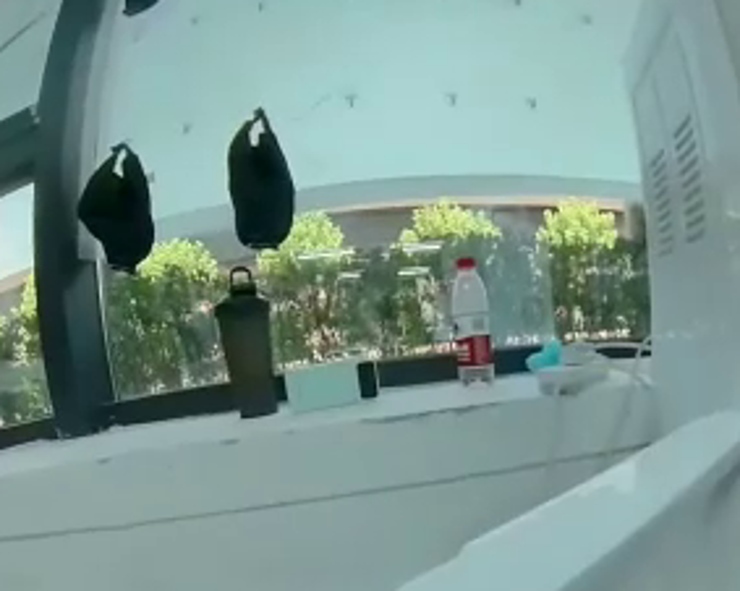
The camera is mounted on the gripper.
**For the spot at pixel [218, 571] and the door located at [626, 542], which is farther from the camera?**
The spot at pixel [218, 571].

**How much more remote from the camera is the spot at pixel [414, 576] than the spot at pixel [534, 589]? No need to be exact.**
Approximately 34 cm.

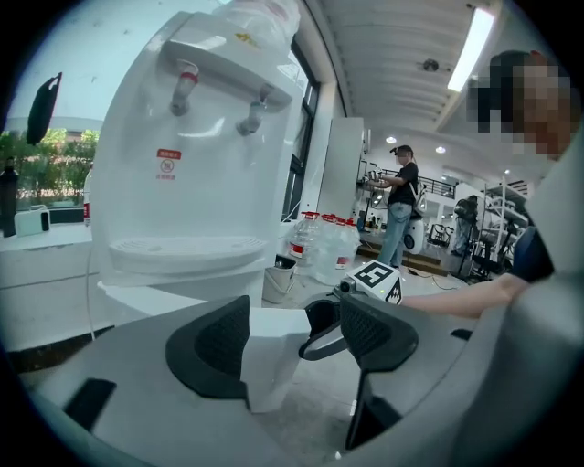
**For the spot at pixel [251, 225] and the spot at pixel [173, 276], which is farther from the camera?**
The spot at pixel [251, 225].

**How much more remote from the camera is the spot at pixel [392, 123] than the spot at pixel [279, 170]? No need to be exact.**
Approximately 175 cm.

